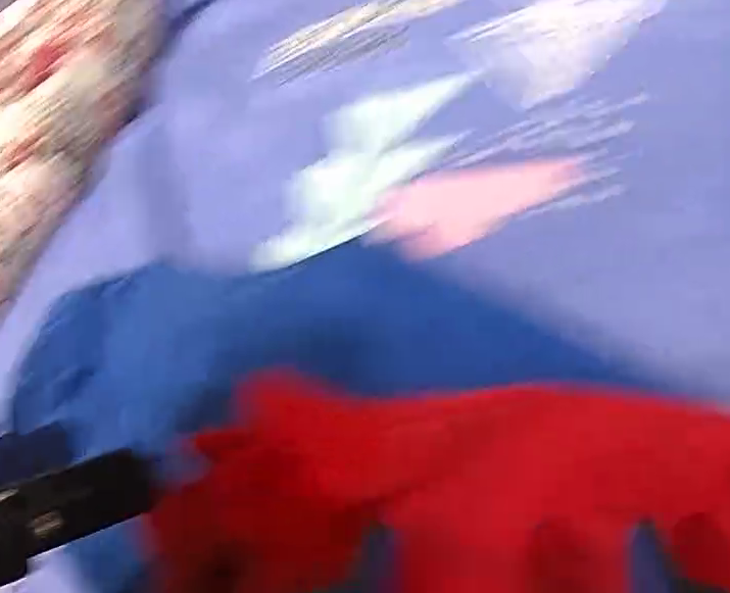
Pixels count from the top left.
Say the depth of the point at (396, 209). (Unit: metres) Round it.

around 0.31 m

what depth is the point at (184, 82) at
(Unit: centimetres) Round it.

around 57 cm

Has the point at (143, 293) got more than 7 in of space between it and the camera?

yes

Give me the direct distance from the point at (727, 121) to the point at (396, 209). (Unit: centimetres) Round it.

around 16 cm

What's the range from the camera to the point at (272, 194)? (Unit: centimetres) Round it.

around 38 cm

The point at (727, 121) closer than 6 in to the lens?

no

